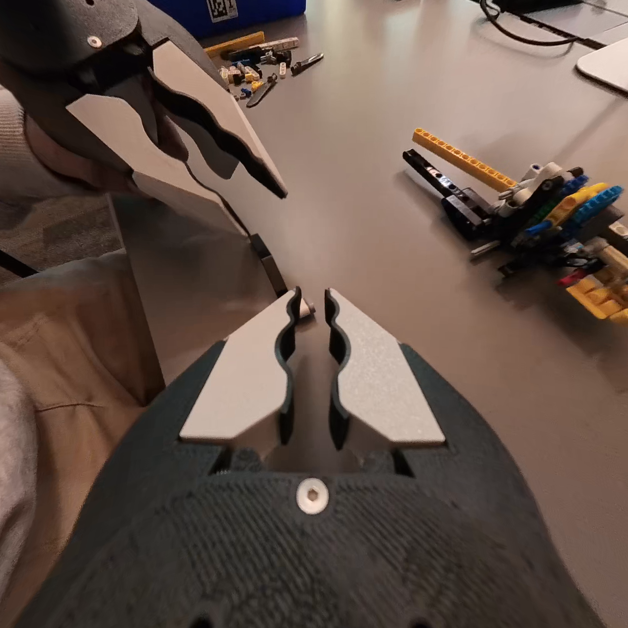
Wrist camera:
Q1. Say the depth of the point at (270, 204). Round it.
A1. 0.24 m

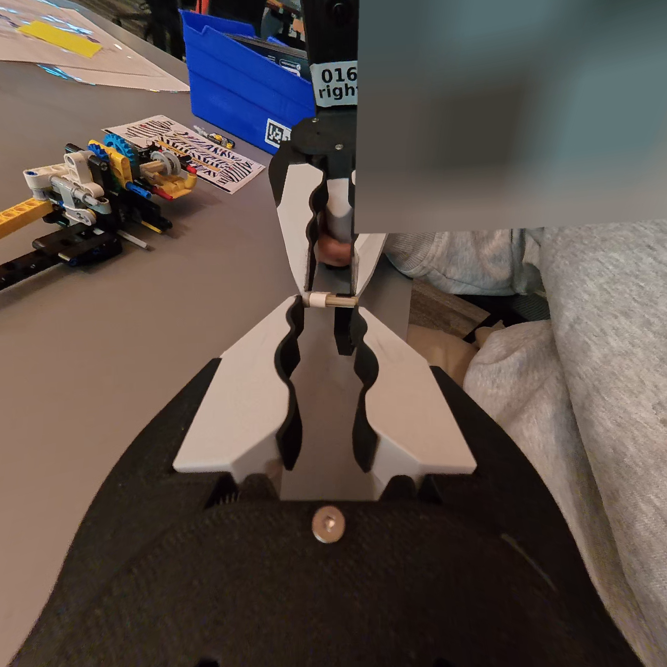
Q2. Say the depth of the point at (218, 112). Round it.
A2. 0.40 m

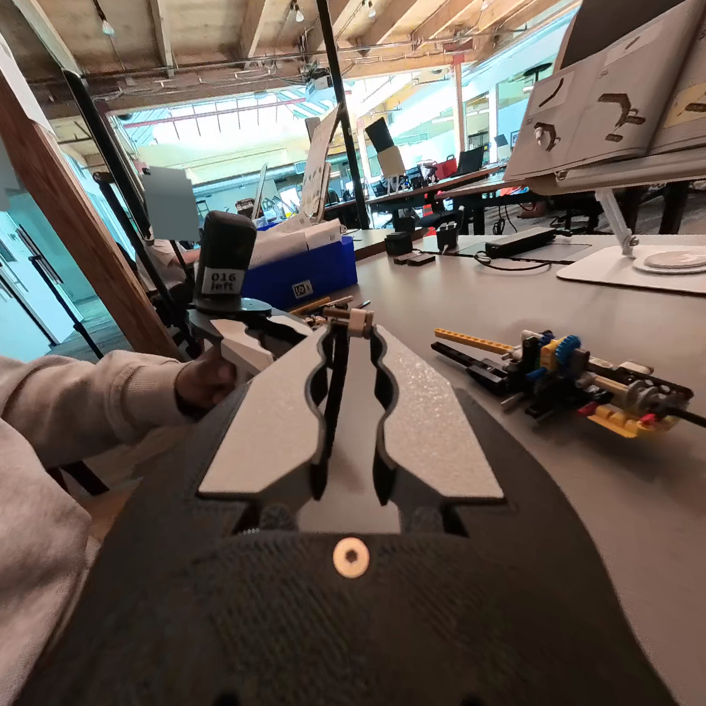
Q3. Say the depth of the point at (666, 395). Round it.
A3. 0.18 m

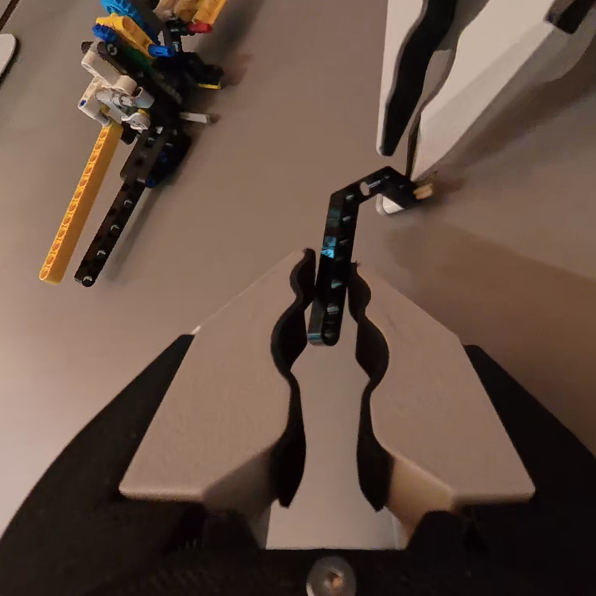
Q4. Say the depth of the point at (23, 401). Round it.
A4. 0.25 m

